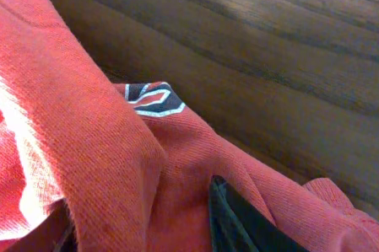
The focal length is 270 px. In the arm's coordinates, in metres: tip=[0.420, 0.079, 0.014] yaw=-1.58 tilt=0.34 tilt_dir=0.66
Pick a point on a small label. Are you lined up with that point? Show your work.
Small label: at (154, 99)
Spot straight below the gripper: (152, 199)
Error right in the picture ≈ -0.002 m
Error up in the picture ≈ 0.032 m
Picture right, in the arm's axes = (cos(yaw), sin(yaw)) = (cos(-1.58), sin(-1.58)) = (-0.009, -1.000)
Picture up, in the arm's axes = (-sin(yaw), cos(yaw)) = (1.000, -0.009)
Move = error right · picture right + error up · picture up = -0.002 · (-0.009, -1.000) + 0.032 · (1.000, -0.009) = (0.032, 0.002) m
Target = tip + move = (0.420, 0.079) + (0.032, 0.002) = (0.452, 0.081) m
Distance to move = √(0.032² + 0.002²) = 0.032 m
Lined up (within 0.02 m)? 0.032 ≥ 0.02, so no
